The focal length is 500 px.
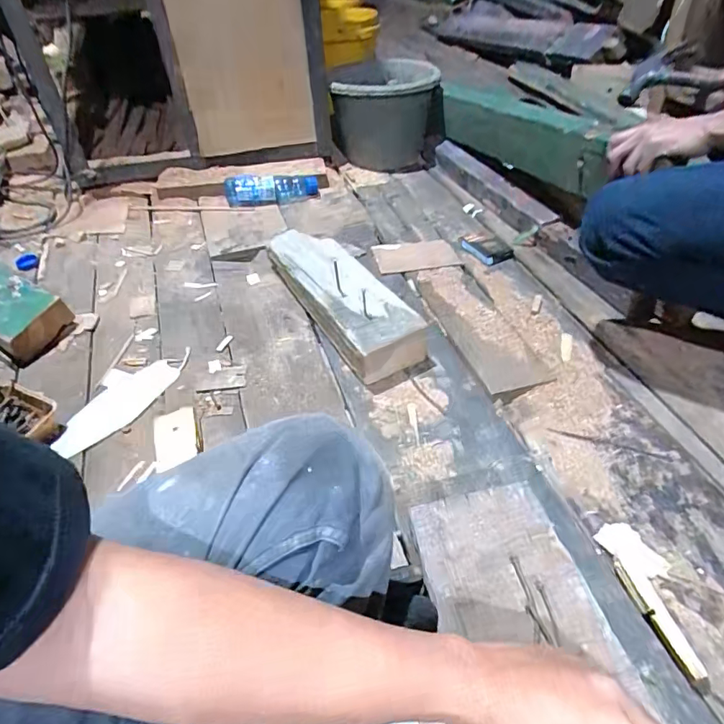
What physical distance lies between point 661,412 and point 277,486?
1.869 ft

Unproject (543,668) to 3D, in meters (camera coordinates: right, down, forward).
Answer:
(0.113, 0.191, 0.309)

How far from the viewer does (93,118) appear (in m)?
1.59

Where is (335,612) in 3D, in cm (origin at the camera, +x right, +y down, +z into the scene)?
(-1.6, 15.2, 30.0)

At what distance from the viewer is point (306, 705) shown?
0.27 metres

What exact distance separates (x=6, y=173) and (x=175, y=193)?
529 millimetres

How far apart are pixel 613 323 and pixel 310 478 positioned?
2.156 ft

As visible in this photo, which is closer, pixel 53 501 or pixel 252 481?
pixel 53 501

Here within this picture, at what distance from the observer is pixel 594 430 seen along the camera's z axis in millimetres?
655

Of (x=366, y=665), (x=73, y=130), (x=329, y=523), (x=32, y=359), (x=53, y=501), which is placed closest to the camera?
(x=53, y=501)

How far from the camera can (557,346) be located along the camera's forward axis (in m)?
0.77

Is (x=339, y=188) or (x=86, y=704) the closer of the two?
(x=86, y=704)

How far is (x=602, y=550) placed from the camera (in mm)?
530

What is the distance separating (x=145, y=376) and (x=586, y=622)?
2.251 ft

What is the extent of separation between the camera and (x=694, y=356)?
73.0 centimetres

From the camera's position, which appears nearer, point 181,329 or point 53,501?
point 53,501

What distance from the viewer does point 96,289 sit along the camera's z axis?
39.70 inches

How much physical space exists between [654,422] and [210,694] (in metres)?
0.62

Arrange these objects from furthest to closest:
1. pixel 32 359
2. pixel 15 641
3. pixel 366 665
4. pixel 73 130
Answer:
pixel 73 130 → pixel 32 359 → pixel 366 665 → pixel 15 641

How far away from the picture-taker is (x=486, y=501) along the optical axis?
0.48m

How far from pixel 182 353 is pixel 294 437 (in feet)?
1.74

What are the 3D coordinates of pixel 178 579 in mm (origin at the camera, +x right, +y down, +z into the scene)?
(-99, 117, 267)

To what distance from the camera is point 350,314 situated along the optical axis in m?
0.76
